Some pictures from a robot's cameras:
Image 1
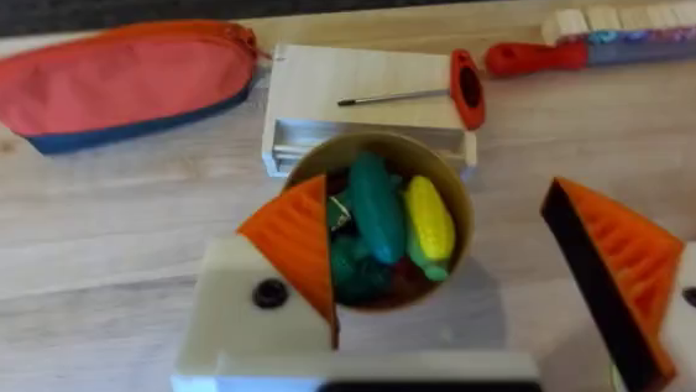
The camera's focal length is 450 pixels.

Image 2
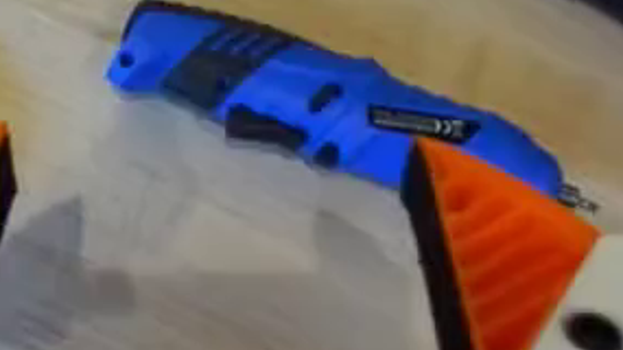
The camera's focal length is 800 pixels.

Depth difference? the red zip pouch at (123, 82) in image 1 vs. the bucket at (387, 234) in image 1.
78 mm
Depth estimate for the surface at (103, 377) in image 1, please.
382 mm
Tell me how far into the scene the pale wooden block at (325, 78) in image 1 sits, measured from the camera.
461 mm
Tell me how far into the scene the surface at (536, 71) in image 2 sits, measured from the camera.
422 mm
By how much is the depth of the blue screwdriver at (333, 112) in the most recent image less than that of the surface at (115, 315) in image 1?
63 mm
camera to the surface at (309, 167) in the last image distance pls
376 mm
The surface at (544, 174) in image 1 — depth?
471 mm
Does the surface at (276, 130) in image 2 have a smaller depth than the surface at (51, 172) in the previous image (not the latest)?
yes
